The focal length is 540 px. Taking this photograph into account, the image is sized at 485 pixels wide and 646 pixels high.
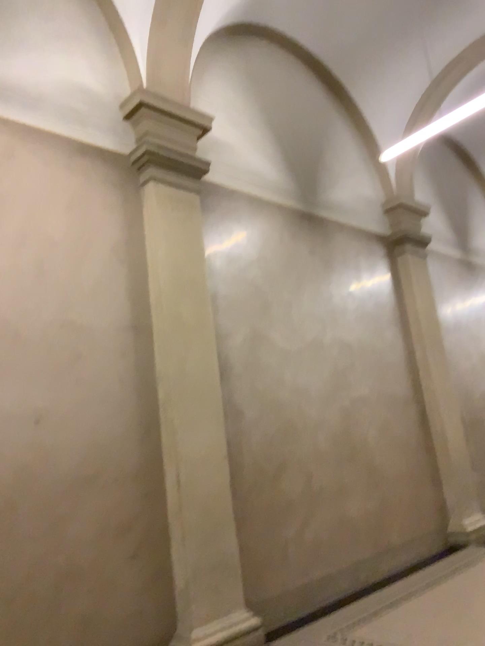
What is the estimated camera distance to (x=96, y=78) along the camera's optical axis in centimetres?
500

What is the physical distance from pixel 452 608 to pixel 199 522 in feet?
6.91

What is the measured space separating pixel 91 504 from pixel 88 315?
1406 millimetres

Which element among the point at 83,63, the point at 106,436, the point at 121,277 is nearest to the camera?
the point at 106,436

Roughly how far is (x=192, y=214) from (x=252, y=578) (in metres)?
3.26

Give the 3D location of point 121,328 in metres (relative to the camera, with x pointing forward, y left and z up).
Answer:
(4.39, 0.98, -0.10)

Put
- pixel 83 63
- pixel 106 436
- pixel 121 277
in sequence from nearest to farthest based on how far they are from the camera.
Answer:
pixel 106 436 < pixel 121 277 < pixel 83 63

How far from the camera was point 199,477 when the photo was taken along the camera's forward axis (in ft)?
14.2

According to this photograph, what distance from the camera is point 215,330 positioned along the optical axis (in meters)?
4.83

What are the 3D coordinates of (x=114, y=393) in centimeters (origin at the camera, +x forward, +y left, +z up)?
(419, 100, -61)

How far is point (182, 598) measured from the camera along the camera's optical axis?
4.01 meters

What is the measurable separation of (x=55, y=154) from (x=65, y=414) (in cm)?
209

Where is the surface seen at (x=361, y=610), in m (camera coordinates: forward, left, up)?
(4.57, -1.02, -2.51)

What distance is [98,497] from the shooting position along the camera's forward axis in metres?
3.88

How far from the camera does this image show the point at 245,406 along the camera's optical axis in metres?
4.99

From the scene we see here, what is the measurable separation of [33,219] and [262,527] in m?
3.28

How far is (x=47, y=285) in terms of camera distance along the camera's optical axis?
402 centimetres

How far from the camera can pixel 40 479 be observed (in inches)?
143

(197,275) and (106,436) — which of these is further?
(197,275)

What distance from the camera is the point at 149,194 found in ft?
15.7

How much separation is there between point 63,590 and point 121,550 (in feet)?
1.56
